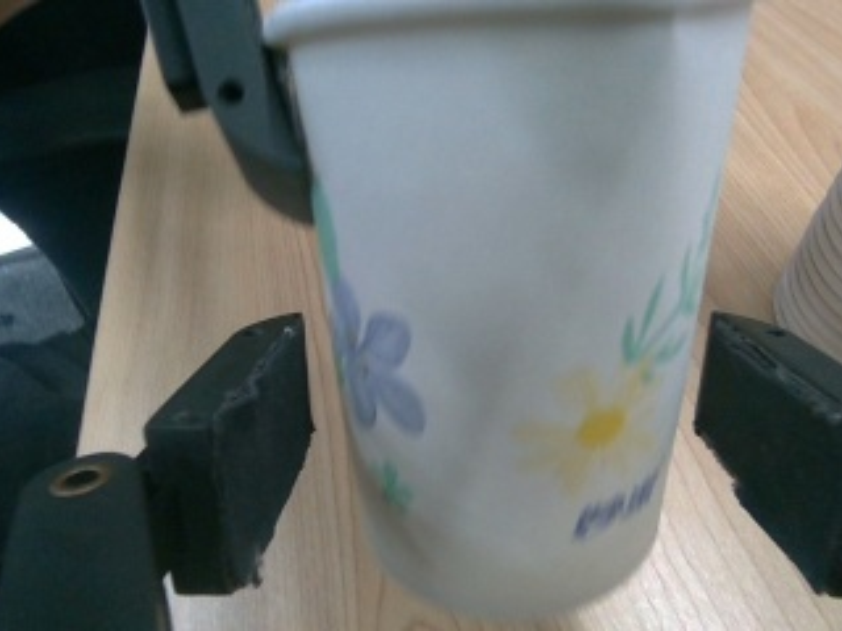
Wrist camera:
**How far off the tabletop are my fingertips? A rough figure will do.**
Approx. 8 cm.

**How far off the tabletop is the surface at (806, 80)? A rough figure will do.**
Approx. 0 cm.

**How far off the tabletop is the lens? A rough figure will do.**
Approx. 17 cm.

